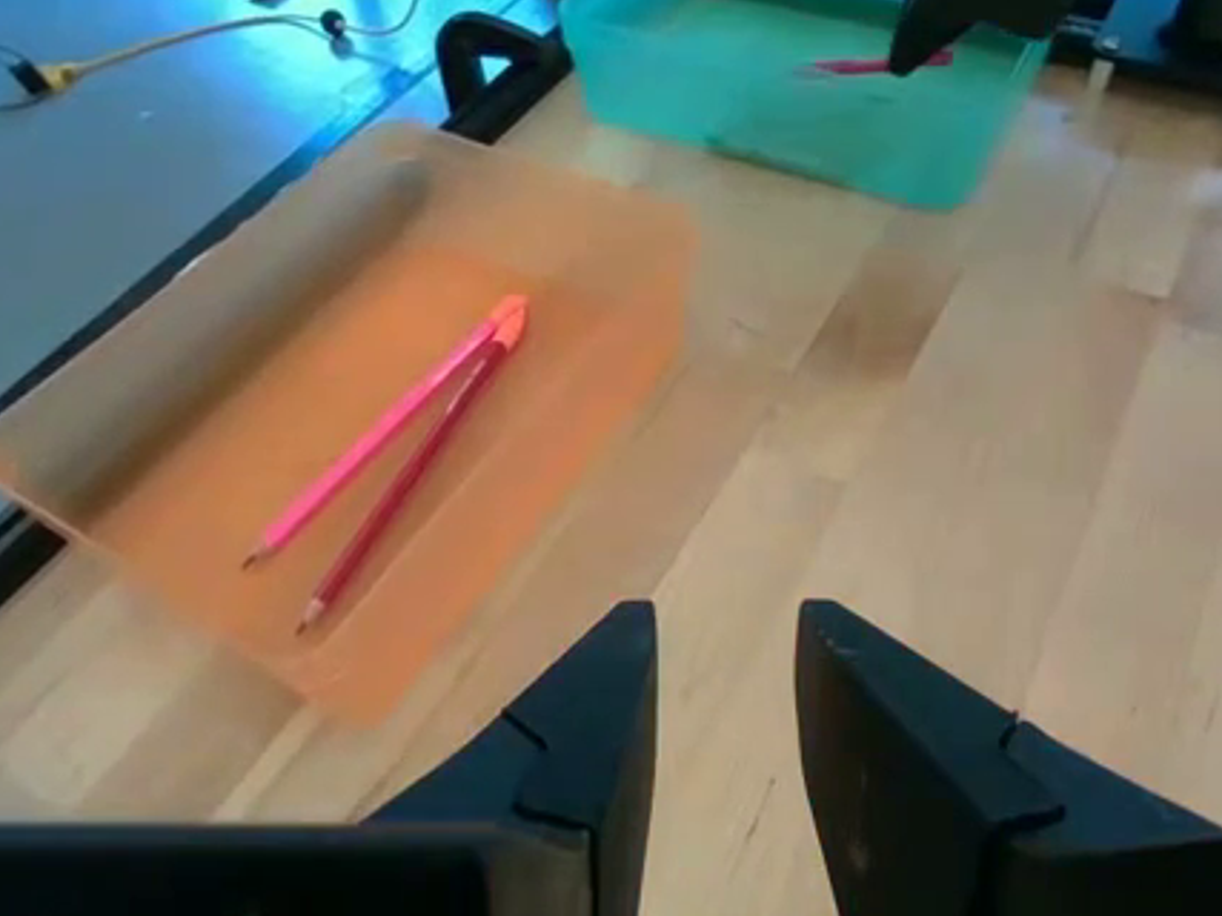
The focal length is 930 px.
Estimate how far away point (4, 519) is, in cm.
39.1
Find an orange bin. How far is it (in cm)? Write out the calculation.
Location: (158, 447)
Edge pixels: (161, 599), (527, 163)
Apparent span = √((527 − 161)² + (599 − 163)²) = 569 px
Physical span ≈ 25.5 cm
Distance = focal length × physical span / apparent span = 930 × 25.5 / 569 = 41.7 cm
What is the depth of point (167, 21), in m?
2.69
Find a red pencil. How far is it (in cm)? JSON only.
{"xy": [490, 359], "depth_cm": 44.7}
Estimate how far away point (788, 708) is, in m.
0.34
